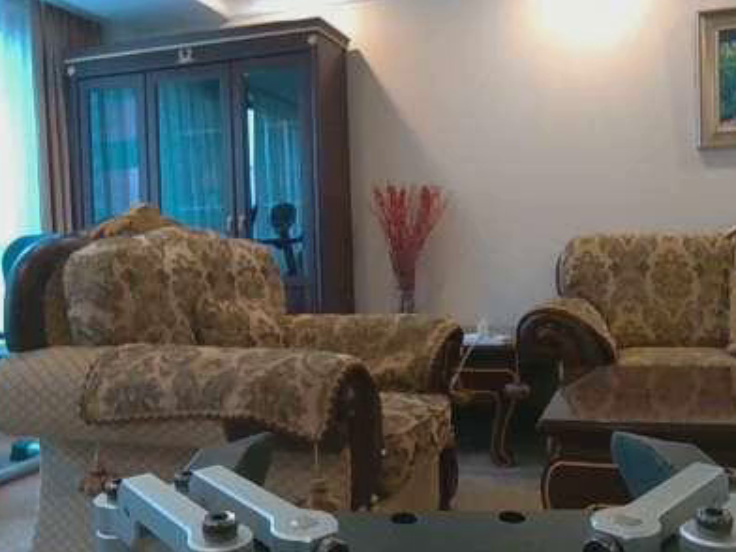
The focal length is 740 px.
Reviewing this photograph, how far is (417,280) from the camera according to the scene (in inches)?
154.40

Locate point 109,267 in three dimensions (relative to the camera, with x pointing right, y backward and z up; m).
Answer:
(-0.638, -1.877, 0.020)

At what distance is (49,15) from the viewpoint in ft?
13.697

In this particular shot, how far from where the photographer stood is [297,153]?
147.84 inches

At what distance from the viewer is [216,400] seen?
1577 mm

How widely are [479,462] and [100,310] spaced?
5.955 feet

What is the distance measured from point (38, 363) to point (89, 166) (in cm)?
267.2

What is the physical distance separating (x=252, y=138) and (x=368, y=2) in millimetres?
982

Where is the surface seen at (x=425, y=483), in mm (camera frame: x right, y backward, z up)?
(177, -2224, -626)

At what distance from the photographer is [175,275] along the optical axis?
2072 millimetres

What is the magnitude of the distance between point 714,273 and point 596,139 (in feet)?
2.907

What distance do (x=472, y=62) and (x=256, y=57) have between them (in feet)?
3.617

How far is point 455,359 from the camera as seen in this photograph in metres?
2.553

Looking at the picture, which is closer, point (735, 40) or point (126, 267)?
point (126, 267)

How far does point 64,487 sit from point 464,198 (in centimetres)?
250.0

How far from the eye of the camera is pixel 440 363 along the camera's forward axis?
2.390 m

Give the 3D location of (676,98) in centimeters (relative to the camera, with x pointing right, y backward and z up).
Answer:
(149.0, -348.8, 85.4)

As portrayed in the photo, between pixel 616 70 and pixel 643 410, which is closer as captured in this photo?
pixel 643 410

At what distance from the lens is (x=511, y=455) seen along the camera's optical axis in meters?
3.089

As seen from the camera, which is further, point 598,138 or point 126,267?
point 598,138

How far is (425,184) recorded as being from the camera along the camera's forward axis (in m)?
3.911

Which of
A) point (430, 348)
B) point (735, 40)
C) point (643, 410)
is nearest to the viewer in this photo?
point (643, 410)

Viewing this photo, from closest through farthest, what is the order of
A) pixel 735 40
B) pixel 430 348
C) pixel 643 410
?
1. pixel 643 410
2. pixel 430 348
3. pixel 735 40
